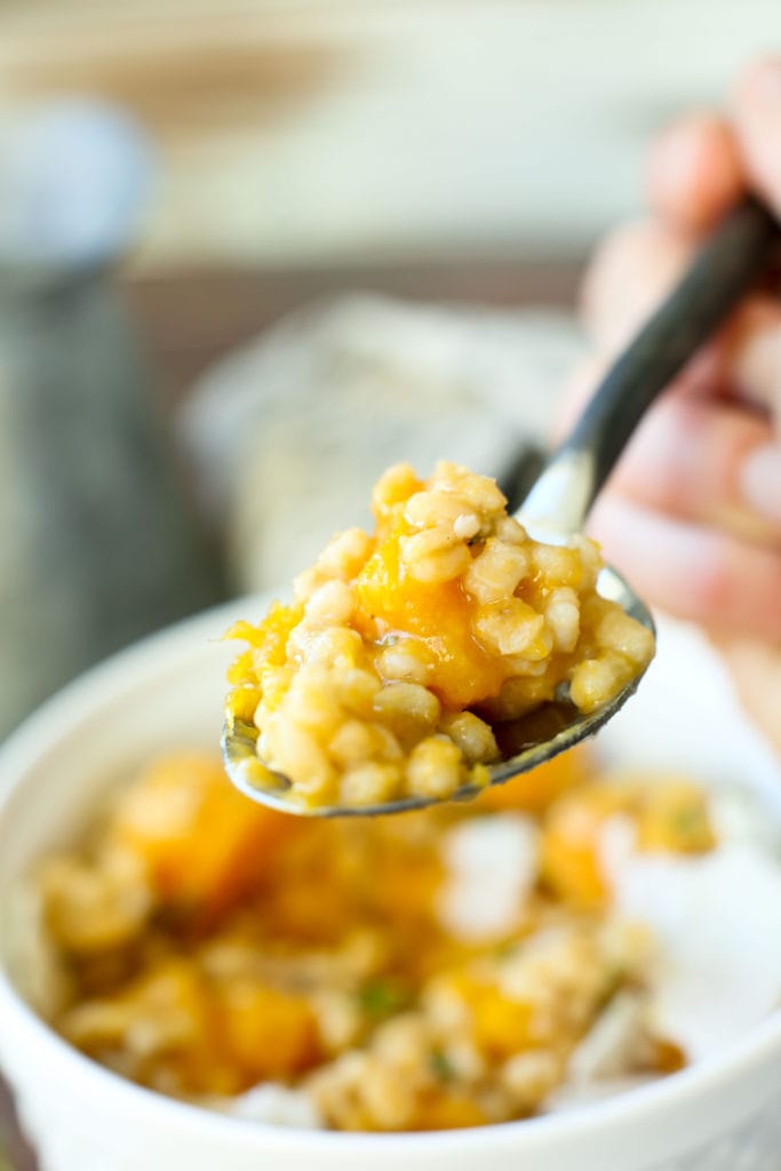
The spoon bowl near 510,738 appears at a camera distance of 28 centimetres.
